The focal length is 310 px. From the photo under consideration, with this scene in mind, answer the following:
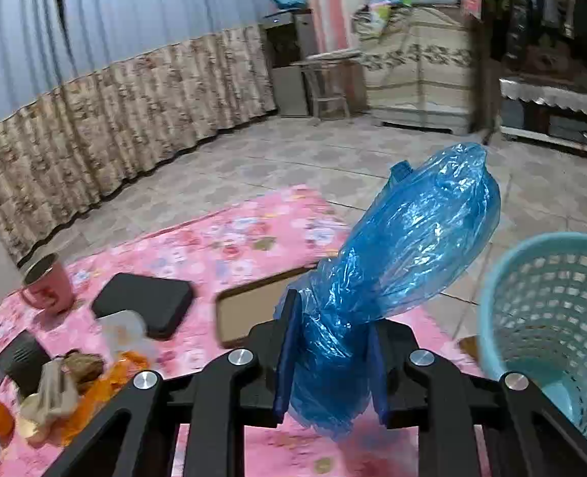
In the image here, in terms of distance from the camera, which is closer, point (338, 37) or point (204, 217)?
point (204, 217)

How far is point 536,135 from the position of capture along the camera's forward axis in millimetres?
1411

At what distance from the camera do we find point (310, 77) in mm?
2437

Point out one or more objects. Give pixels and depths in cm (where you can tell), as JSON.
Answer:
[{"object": "black case", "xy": [144, 302], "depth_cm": 34.2}, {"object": "crumpled blue plastic bag", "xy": [401, 254], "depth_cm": 9.5}, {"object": "light-blue trash basket", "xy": [585, 330], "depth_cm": 26.1}, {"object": "pink mug", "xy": [47, 287]}]

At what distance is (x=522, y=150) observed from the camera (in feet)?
4.722

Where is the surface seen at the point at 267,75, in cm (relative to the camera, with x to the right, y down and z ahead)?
(-28.5, -156.3, 275.7)

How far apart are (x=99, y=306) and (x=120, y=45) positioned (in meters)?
2.334

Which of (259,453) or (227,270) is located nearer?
(259,453)

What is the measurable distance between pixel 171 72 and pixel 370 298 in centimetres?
267.7

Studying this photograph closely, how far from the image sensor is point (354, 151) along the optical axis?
5.986ft

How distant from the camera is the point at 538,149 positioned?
141.8cm

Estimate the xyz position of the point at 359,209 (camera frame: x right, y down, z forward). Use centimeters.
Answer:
(27.5, -11.9, 129.1)

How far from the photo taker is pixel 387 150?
174.1 cm

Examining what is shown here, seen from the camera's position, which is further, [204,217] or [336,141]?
[336,141]

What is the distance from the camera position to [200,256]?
41.7 cm

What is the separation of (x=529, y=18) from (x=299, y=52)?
6.228 ft

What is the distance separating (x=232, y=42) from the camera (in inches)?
94.59

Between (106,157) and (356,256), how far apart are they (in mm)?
2437
